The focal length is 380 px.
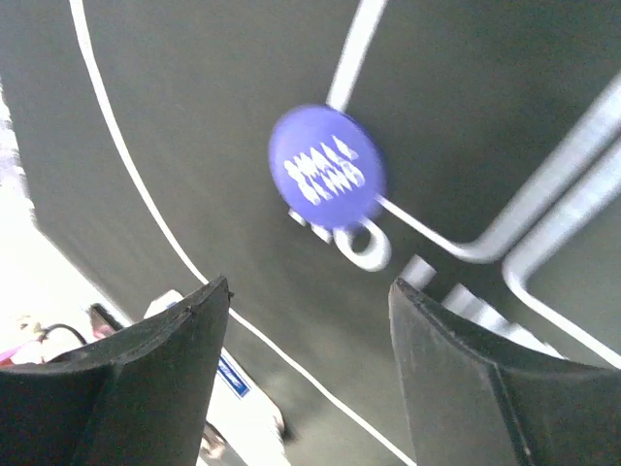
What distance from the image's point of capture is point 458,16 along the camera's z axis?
0.097 metres

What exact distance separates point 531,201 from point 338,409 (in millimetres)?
159

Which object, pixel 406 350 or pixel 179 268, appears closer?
pixel 406 350

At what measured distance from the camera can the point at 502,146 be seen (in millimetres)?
105

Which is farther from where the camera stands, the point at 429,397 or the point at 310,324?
the point at 310,324

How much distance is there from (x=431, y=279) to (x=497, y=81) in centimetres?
6.9

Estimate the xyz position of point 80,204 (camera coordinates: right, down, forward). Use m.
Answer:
(-0.178, -0.025, 0.291)

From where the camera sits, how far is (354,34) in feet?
0.376

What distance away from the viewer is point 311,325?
0.193 m

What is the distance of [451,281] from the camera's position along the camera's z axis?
0.442 feet

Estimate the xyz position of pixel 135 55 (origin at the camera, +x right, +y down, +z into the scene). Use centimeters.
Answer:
(-8.2, -8.5, 17.7)

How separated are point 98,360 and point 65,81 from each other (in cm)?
21.9

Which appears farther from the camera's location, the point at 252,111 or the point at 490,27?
the point at 252,111

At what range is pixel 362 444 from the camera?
218 mm

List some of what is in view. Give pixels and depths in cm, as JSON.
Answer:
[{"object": "disc", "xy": [327, 167], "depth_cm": 14.0}]

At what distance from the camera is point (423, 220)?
0.130 metres

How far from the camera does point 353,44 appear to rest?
0.381 ft

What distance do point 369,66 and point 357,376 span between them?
14.4cm
